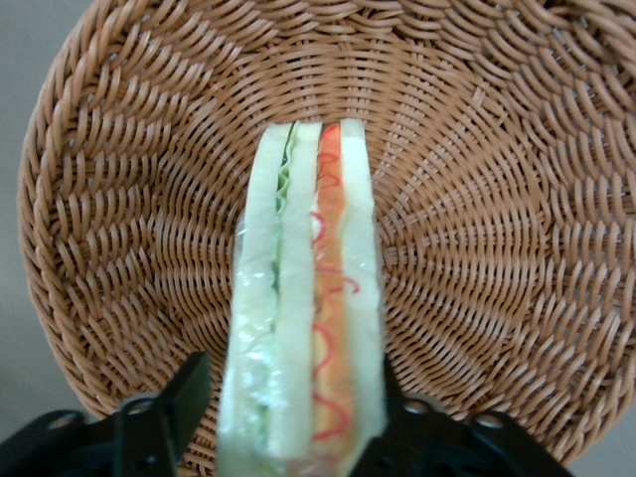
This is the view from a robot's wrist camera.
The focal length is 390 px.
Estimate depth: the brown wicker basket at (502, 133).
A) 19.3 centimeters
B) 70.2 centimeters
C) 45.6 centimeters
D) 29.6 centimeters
A
